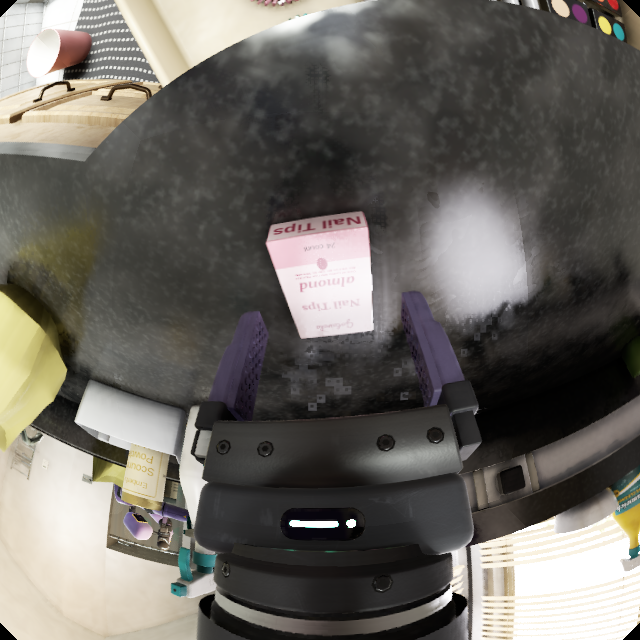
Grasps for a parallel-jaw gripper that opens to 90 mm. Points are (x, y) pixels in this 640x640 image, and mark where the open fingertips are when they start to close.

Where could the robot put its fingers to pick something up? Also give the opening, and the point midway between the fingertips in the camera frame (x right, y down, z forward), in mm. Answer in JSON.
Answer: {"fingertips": [[270, 285], [386, 270]], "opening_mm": 72, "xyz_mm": [4, -26, 158]}

